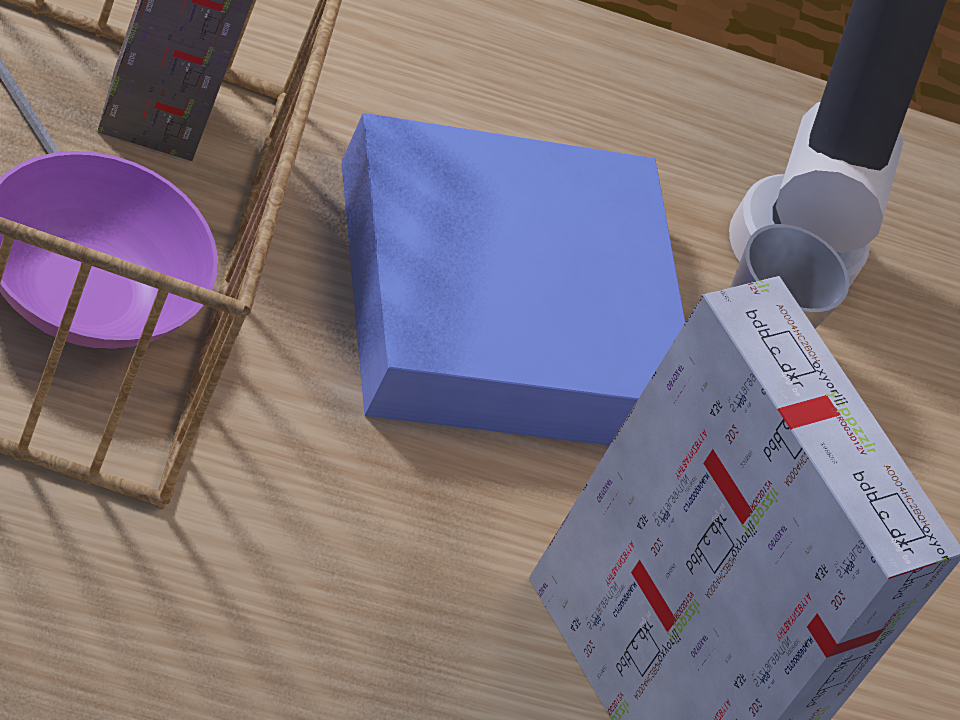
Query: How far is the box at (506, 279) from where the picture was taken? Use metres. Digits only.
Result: 1.92
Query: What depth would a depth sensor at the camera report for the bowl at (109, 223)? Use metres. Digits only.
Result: 1.89
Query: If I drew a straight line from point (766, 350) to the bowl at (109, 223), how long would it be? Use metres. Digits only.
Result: 0.51
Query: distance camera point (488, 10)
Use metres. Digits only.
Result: 2.17
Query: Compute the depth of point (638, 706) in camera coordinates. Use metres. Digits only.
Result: 1.76
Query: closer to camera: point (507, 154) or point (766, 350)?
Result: point (766, 350)
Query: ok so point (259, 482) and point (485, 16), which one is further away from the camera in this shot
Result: point (485, 16)
